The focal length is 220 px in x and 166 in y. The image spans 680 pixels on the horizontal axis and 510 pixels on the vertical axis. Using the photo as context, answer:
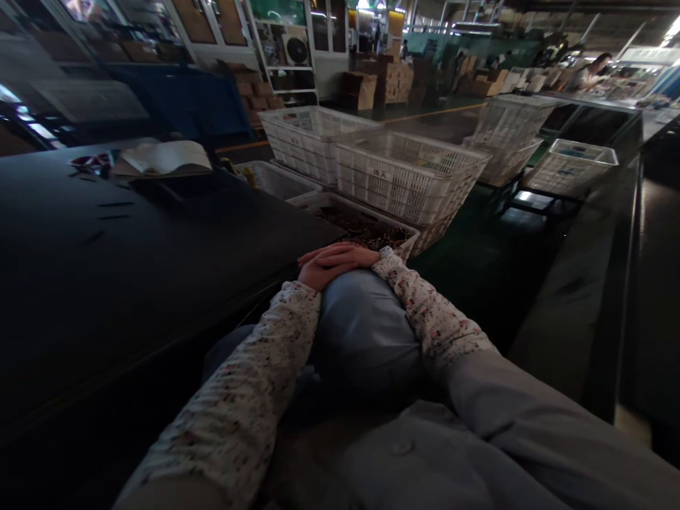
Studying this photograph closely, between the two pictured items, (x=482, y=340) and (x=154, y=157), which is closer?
(x=482, y=340)

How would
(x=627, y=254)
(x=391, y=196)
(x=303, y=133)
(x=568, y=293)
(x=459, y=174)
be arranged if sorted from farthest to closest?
1. (x=303, y=133)
2. (x=391, y=196)
3. (x=459, y=174)
4. (x=568, y=293)
5. (x=627, y=254)

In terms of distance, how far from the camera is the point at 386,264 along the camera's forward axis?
346 millimetres

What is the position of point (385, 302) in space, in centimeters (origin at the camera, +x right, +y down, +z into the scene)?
(6.5, 8.8, 30.3)

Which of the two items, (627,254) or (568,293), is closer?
(627,254)

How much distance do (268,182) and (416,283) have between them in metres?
1.453

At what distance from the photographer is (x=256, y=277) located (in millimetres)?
445

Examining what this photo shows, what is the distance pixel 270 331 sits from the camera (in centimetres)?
30.1

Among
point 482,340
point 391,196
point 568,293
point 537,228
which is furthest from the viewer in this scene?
point 537,228

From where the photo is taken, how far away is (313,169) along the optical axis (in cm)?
121.0

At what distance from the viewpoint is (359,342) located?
0.940ft

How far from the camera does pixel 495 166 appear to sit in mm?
1359

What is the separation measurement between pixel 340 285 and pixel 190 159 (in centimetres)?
59.4

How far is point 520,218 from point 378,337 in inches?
82.90

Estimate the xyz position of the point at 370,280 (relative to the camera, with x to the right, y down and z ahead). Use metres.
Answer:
(0.046, 0.050, 0.324)

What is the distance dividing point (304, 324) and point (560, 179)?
2121mm

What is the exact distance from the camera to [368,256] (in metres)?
0.351

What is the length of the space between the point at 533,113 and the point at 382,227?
49.13 inches

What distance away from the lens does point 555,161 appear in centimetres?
133.7

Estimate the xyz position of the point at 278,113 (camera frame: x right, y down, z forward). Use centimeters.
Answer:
(-32.0, -101.6, 128.1)

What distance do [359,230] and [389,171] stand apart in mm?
366

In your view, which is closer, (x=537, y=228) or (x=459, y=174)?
(x=459, y=174)

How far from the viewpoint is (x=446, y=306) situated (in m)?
0.307
